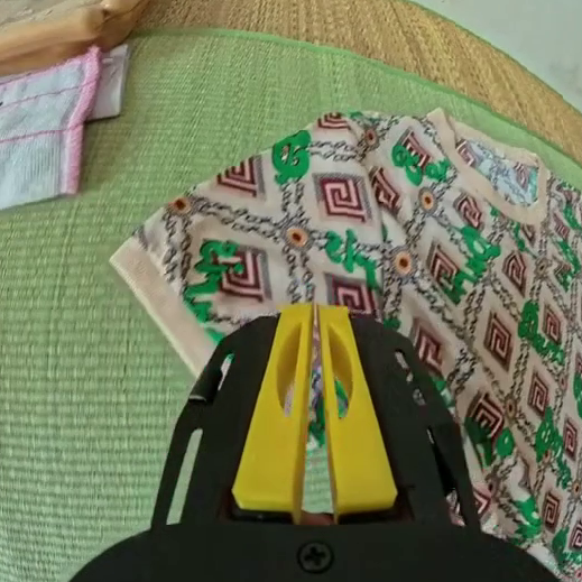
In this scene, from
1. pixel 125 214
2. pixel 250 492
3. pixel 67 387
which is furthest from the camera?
pixel 125 214

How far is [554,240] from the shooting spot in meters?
0.283

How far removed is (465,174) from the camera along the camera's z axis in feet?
0.859

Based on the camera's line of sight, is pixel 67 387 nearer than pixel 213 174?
Yes

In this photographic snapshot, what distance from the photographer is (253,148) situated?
214mm

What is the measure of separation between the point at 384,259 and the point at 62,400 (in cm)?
22.0

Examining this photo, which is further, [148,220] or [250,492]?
[148,220]

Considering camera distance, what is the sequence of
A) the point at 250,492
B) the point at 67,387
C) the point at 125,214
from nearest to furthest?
1. the point at 250,492
2. the point at 67,387
3. the point at 125,214

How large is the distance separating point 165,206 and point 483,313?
0.803ft

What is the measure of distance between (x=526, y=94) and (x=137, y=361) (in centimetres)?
66.7

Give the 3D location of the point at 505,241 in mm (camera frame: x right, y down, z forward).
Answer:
(200, -51, 253)

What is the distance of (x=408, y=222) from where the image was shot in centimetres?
22.8

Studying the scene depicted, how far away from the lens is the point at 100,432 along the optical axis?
14.4cm

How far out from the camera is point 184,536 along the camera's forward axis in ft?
0.152

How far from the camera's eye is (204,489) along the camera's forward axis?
6.0 cm

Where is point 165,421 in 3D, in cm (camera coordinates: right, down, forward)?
(-6.9, 6.8, 15.4)

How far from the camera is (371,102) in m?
0.258

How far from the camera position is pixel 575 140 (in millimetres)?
422

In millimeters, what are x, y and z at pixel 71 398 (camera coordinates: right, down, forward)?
(-123, 56, 145)

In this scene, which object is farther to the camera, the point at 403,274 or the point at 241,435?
the point at 403,274

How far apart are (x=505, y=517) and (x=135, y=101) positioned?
1.431 feet

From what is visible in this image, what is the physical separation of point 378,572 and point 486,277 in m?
0.254

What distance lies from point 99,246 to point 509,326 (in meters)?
0.313
